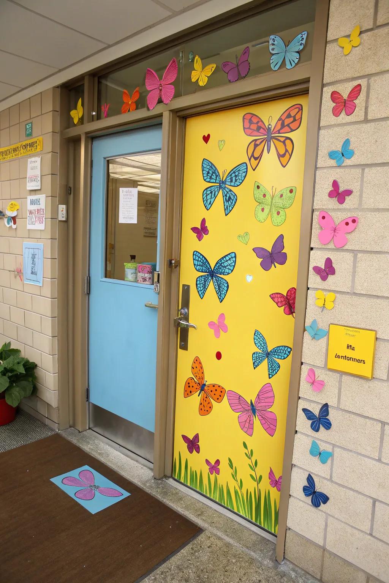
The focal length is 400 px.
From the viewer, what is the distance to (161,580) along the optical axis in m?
1.67

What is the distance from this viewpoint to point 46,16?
6.36ft

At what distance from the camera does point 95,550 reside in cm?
182

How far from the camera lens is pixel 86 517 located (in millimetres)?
2029

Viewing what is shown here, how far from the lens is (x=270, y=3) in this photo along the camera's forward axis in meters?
1.70

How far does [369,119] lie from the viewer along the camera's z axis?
141cm

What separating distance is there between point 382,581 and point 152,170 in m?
2.19

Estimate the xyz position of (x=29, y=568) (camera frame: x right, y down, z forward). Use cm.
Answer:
(-71, 119, 171)

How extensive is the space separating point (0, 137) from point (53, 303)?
60.6 inches

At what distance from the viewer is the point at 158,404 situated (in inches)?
90.2

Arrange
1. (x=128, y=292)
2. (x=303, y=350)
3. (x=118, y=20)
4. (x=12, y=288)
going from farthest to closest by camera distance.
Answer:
(x=12, y=288) > (x=128, y=292) > (x=118, y=20) > (x=303, y=350)

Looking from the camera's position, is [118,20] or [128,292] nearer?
[118,20]

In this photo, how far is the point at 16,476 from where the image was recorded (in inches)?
92.4

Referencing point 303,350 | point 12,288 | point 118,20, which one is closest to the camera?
point 303,350

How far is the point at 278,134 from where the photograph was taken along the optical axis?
1.78 meters

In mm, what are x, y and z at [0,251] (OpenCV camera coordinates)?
(-1631, -336, 3344)

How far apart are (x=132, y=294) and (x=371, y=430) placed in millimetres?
1533

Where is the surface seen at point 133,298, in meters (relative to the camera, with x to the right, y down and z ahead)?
(-0.38, 0.05, 2.48)

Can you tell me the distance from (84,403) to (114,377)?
0.42 m

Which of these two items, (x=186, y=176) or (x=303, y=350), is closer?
(x=303, y=350)

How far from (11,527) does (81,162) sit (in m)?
2.15

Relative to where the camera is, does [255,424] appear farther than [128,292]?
No

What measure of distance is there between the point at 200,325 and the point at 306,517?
1006 millimetres
